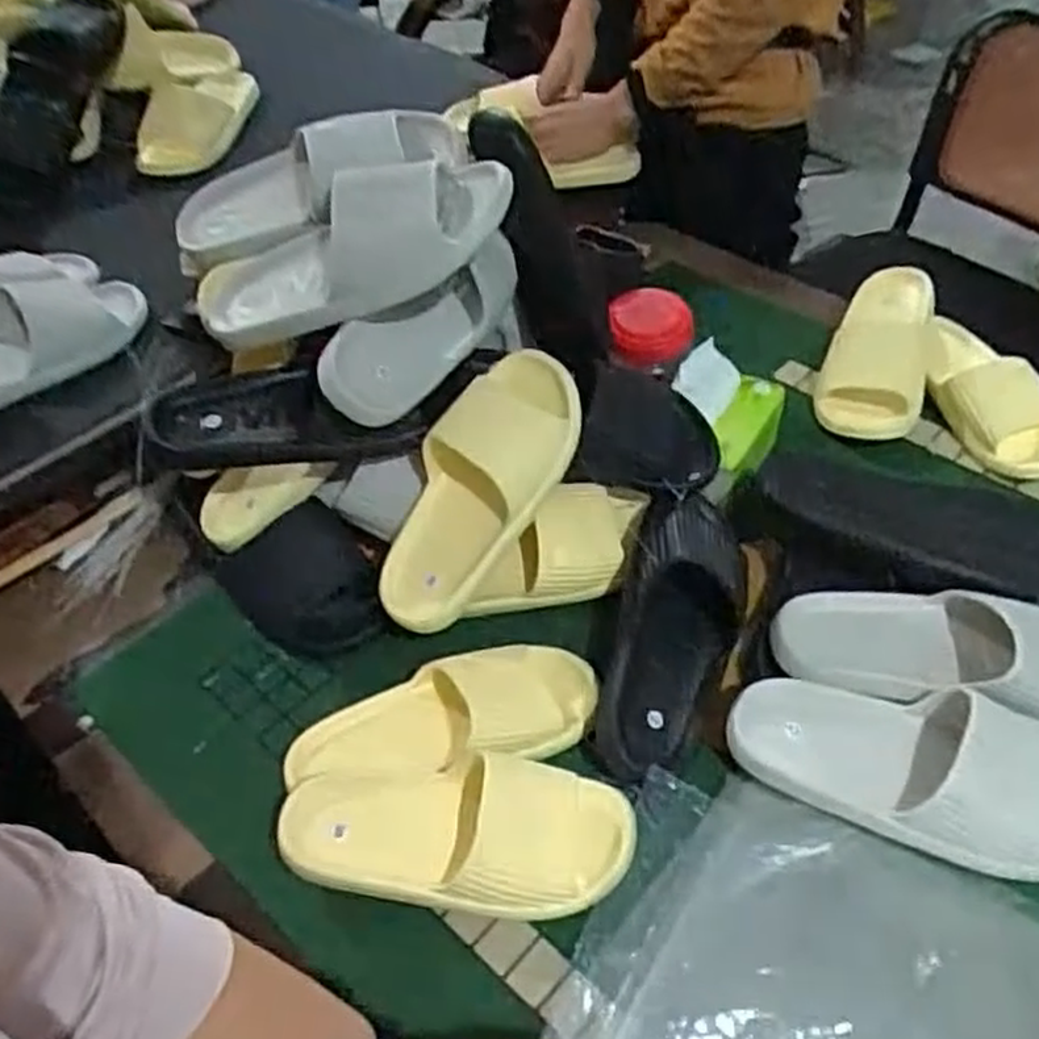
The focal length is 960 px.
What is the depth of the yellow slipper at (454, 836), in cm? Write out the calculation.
Edge pixels: (282, 805), (634, 855)
Real size across the view ≈ 26.1 cm
Apparent size = √((634 − 282)² + (855 − 805)²) = 356 px
Depth = focal length × real size ÷ apparent size = 960 × 26.1 ÷ 356 = 70.4 cm
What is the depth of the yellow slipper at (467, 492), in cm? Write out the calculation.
Edge pixels: (559, 362), (387, 613)
Real size across the view ≈ 25.7 cm
Apparent size = √((559 − 387)² + (613 − 362)²) = 304 px
Depth = focal length × real size ÷ apparent size = 960 × 25.7 ÷ 304 = 81.2 cm
